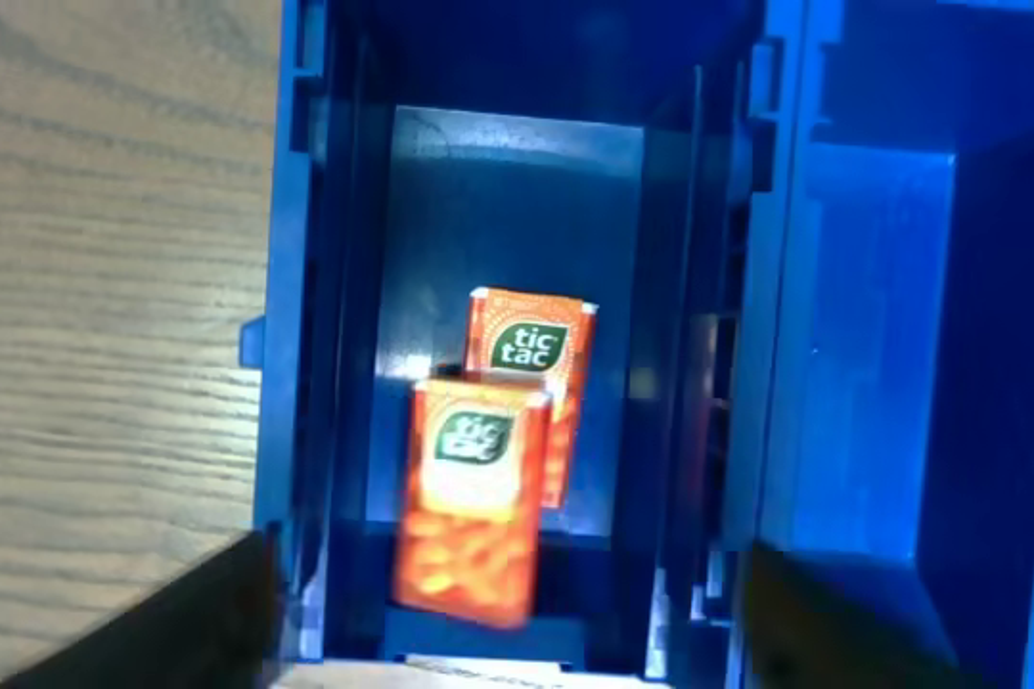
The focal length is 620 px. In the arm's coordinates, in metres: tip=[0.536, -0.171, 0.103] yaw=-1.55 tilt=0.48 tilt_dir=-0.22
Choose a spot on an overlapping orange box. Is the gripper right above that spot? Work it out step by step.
Overlapping orange box: at (466, 502)
Going straight down, the gripper lands at: (481, 490)
Offset right in the image ≈ -0.003 m
Offset up in the image ≈ -0.003 m
Image right, in the arm's axes = (cos(yaw), sin(yaw)) = (cos(-1.55), sin(-1.55)) = (0.021, -1.000)
Image up, in the arm's axes = (-sin(yaw), cos(yaw)) = (1.000, 0.021)
Move = offset right × image right + offset up × image up = -0.003 × (0.021, -1.000) + (-0.003) × (1.000, 0.021) = (-0.003, 0.003) m
Goal = tip + move = (0.536, -0.171) + (-0.003, 0.003) = (0.533, -0.168) m
Distance to move = √((-0.003)² + 0.003²) = 0.004 m
Lined up (within 0.02 m)? 0.004 < 0.02, so yes
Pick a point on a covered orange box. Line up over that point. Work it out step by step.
Covered orange box: at (537, 345)
Going straight down, the gripper lands at: (481, 490)
Offset right in the image ≈ 0.016 m
Offset up in the image ≈ 0.037 m
Image right, in the arm's axes = (cos(yaw), sin(yaw)) = (cos(-1.55), sin(-1.55)) = (0.021, -1.000)
Image up, in the arm's axes = (-sin(yaw), cos(yaw)) = (1.000, 0.021)
Move = offset right × image right + offset up × image up = 0.016 × (0.021, -1.000) + 0.037 × (1.000, 0.021) = (0.037, -0.015) m
Goal = tip + move = (0.536, -0.171) + (0.037, -0.015) = (0.573, -0.186) m
Distance to move = √(0.037² + (-0.015)²) = 0.040 m
Lined up before moving (within 0.02 m)? 0.040 ≥ 0.02, so no
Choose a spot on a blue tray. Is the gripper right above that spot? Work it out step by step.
Blue tray: at (299, 288)
Going straight down, the gripper lands at: (481, 490)
Offset right in the image ≈ -0.034 m
Offset up in the image ≈ 0.046 m
Image right, in the arm's axes = (cos(yaw), sin(yaw)) = (cos(-1.55), sin(-1.55)) = (0.021, -1.000)
Image up, in the arm's axes = (-sin(yaw), cos(yaw)) = (1.000, 0.021)
Move = offset right × image right + offset up × image up = -0.034 × (0.021, -1.000) + 0.046 × (1.000, 0.021) = (0.045, 0.035) m
Goal = tip + move = (0.536, -0.171) + (0.045, 0.035) = (0.581, -0.136) m
Distance to move = √(0.045² + 0.035²) = 0.057 m
Lined up (within 0.02 m)? 0.057 ≥ 0.02, so no
